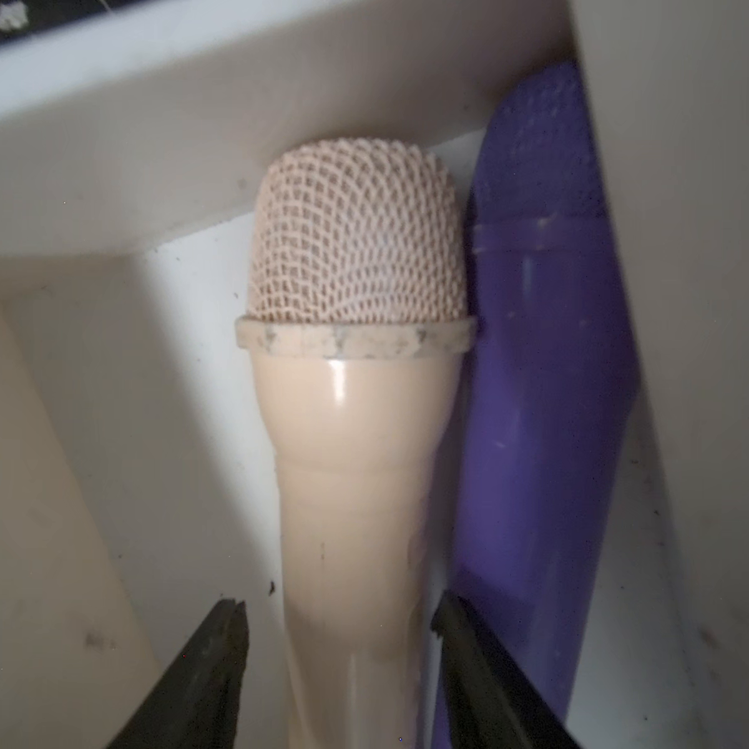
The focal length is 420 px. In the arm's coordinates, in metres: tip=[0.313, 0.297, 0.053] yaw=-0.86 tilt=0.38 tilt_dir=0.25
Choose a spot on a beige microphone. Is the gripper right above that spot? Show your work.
Beige microphone: at (357, 422)
Going straight down, the gripper lands at: (366, 623)
Error right in the picture ≈ -0.006 m
Error up in the picture ≈ 0.047 m
Picture right, in the arm's axes = (cos(yaw), sin(yaw)) = (cos(-0.86), sin(-0.86)) = (0.652, -0.758)
Picture up, in the arm's axes = (-sin(yaw), cos(yaw)) = (0.758, 0.652)
Move = error right · picture right + error up · picture up = -0.006 · (0.652, -0.758) + 0.047 · (0.758, 0.652) = (0.032, 0.035) m
Goal = tip + move = (0.313, 0.297) + (0.032, 0.035) = (0.345, 0.332) m
Length of the move = √(0.032² + 0.035²) = 0.047 m
Lined up (within 0.02 m)? 0.047 ≥ 0.02, so no
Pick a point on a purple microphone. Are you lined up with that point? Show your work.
Purple microphone: at (541, 389)
Going straight down, the gripper lands at: (366, 623)
Error right in the picture ≈ 0.032 m
Error up in the picture ≈ 0.051 m
Picture right, in the arm's axes = (cos(yaw), sin(yaw)) = (cos(-0.86), sin(-0.86)) = (0.652, -0.758)
Picture up, in the arm's axes = (-sin(yaw), cos(yaw)) = (0.758, 0.652)
Move = error right · picture right + error up · picture up = 0.032 · (0.652, -0.758) + 0.051 · (0.758, 0.652) = (0.060, 0.009) m
Goal = tip + move = (0.313, 0.297) + (0.060, 0.009) = (0.373, 0.306) m
Length of the move = √(0.060² + 0.009²) = 0.061 m
Lined up (within 0.02 m)? 0.061 ≥ 0.02, so no
